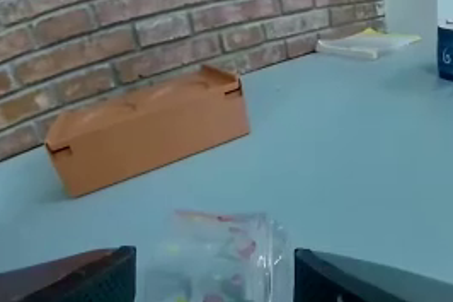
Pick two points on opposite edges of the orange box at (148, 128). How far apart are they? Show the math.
True size ~ 23.8 cm
Endpoints: (51, 162), (243, 96)
Apparent size = sqrt((243 - 51)**2 + (162 - 96)**2) = 203 px
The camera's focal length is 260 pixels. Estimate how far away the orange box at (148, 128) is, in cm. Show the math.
Depth = focal length * true size / apparent size = 260 * 23.8 / 203 = 30.5 cm
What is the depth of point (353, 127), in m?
0.303
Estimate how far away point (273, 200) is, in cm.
22.7
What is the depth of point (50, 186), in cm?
32.7
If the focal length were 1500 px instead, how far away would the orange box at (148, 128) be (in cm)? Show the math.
Depth = focal length * true size / apparent size = 1500 * 23.8 / 203 = 175.9 cm
